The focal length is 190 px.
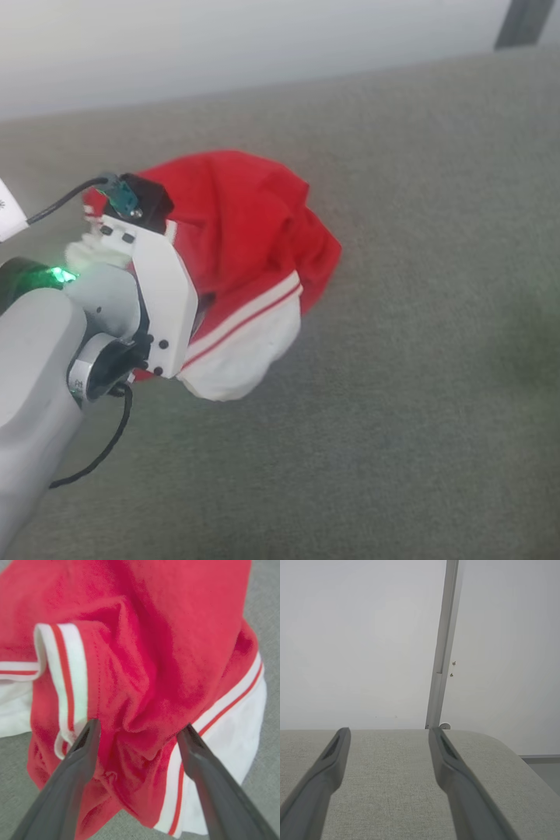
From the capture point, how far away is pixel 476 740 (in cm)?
46.7

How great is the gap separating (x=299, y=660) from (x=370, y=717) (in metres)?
0.267

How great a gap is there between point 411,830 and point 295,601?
21.02 inches

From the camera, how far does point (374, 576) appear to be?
0.452 metres

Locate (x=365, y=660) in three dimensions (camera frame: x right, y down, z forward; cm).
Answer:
(-15.4, -11.1, 52.5)

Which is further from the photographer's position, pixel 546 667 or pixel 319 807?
pixel 546 667

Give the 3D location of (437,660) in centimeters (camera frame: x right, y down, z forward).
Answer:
(4.9, -12.2, 60.6)

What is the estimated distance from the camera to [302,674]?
489 mm

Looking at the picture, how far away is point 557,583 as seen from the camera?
64.1 cm

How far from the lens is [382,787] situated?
0.915 ft

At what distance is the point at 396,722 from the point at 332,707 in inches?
8.32

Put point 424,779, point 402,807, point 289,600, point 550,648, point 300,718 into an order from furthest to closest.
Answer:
point 550,648, point 300,718, point 289,600, point 424,779, point 402,807

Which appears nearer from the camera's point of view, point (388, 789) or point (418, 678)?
point (388, 789)

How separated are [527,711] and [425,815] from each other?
696 mm

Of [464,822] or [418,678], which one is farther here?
[418,678]

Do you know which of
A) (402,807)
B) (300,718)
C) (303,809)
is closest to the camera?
(303,809)

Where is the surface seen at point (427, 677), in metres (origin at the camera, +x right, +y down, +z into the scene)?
(0.020, -0.069, 0.598)

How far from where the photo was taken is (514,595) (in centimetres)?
62.5

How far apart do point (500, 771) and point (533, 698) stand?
52.5 centimetres

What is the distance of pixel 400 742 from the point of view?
39.8 centimetres

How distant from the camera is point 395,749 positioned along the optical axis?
374 mm

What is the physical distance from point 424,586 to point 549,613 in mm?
432

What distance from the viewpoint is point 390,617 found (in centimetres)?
50.1
